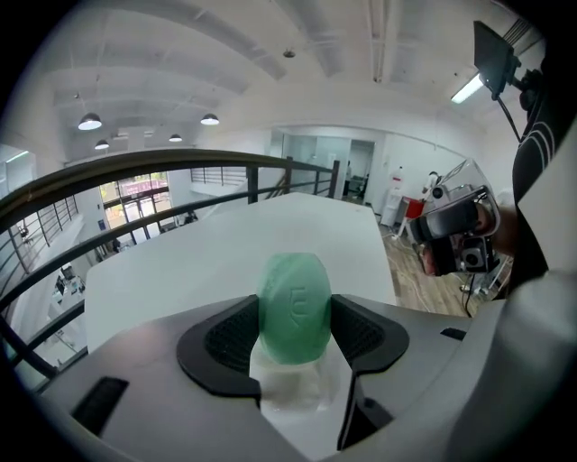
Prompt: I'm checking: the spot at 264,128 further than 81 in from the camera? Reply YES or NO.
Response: YES

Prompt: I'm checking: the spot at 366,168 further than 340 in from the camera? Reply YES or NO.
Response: NO

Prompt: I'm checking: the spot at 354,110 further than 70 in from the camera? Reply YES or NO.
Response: YES

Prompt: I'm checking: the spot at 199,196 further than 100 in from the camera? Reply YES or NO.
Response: YES

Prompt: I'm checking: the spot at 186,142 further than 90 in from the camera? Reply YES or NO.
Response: YES

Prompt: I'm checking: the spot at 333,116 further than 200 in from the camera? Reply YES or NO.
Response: NO

